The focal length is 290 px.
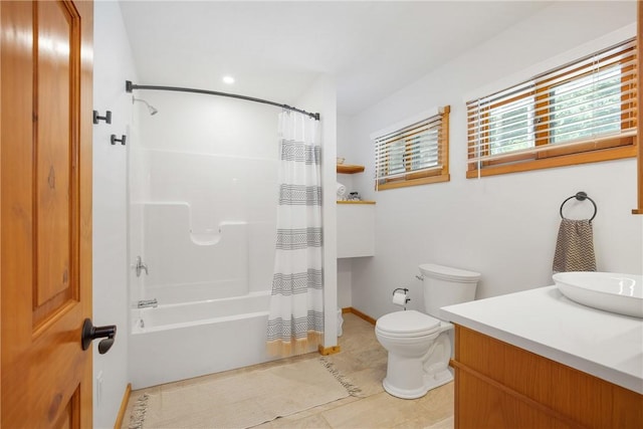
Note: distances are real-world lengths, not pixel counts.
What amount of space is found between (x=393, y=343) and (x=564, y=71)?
1.95 m

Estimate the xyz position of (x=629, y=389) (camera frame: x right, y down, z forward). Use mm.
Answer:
(647, 367, 600)

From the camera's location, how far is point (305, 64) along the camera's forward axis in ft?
7.80

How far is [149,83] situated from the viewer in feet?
8.89

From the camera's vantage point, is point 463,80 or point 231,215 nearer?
point 463,80

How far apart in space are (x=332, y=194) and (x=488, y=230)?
4.10 feet

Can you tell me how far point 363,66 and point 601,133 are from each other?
168 cm

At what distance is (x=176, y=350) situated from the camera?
2070 millimetres

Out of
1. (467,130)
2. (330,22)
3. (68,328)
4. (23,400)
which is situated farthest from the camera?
(467,130)

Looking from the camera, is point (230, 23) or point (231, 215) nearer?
point (230, 23)

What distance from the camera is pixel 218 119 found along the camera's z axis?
10.0 ft

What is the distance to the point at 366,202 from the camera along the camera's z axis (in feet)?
10.3

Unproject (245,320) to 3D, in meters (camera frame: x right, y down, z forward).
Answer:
(-0.61, 0.85, 2.29)

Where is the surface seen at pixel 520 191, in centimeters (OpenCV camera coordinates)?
(130, -15, 187)

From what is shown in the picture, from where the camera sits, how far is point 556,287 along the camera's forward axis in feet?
4.03

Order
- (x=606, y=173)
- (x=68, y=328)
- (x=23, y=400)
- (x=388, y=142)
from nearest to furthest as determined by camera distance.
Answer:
(x=23, y=400)
(x=68, y=328)
(x=606, y=173)
(x=388, y=142)

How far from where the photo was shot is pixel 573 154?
64.2 inches

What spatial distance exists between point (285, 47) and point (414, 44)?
0.96 metres

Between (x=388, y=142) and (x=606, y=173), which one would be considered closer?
(x=606, y=173)

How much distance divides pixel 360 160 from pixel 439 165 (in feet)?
3.96

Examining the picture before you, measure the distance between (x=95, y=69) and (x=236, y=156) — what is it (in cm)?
183

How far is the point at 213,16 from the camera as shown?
71.0 inches

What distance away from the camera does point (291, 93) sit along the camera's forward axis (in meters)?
2.95
